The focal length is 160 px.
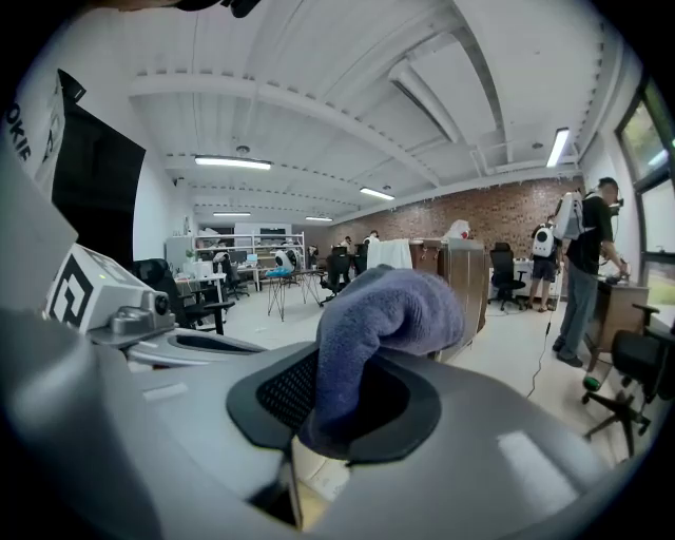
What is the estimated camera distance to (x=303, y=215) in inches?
210.84

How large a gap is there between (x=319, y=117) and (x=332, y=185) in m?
2.31

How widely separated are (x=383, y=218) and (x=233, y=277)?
467.2 centimetres

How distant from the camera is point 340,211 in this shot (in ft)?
16.97

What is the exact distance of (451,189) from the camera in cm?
321.6

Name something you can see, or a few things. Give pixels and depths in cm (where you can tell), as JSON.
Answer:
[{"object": "cloth", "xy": [382, 315], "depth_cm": 7.7}, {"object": "phone", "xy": [322, 476]}]

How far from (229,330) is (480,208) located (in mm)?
5221

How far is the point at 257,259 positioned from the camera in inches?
186.55

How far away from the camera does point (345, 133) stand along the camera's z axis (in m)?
2.03

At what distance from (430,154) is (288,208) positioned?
436.8 cm

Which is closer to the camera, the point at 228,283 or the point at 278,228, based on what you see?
the point at 228,283

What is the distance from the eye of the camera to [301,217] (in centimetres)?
534.3

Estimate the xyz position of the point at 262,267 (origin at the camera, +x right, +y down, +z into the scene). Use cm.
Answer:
(-239.8, 10.3, 461.4)

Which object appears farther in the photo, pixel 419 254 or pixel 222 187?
pixel 222 187

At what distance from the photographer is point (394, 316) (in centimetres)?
8.0

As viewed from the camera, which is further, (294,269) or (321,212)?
(321,212)

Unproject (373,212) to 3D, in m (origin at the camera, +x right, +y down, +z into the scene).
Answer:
(1.164, -1.761, 5.213)

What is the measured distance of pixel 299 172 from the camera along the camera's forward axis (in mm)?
3104
